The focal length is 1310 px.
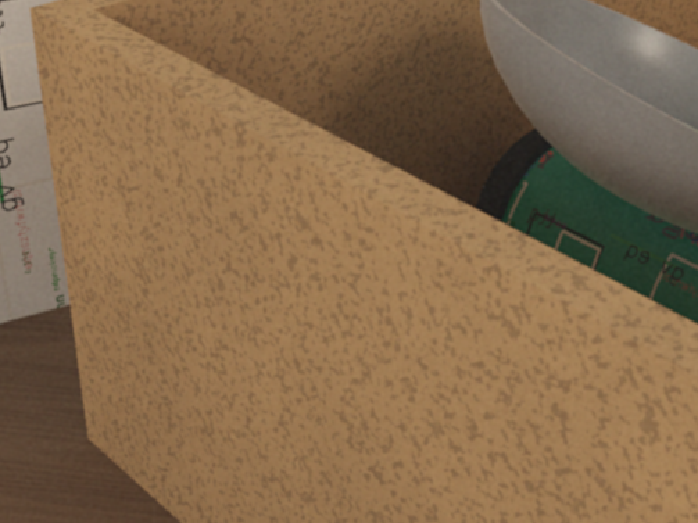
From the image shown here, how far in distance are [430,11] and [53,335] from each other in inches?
8.07

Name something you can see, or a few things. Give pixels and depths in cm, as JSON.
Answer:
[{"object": "bowl", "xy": [654, 140], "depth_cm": 37.5}]

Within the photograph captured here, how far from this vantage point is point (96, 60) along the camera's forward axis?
0.382 meters

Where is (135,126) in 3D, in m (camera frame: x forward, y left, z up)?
(0.378, 0.061, 0.039)

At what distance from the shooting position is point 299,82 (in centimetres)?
47.2

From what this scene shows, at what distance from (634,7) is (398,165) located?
14.9 centimetres

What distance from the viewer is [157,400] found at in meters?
0.434

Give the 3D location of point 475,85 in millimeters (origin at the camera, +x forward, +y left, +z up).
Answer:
(539, -52, 73)

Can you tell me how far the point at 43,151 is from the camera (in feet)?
1.727

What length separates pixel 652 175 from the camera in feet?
1.271

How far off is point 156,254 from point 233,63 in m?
0.085

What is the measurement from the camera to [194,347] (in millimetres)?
400

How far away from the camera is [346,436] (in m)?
0.351

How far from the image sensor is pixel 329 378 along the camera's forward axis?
347 mm
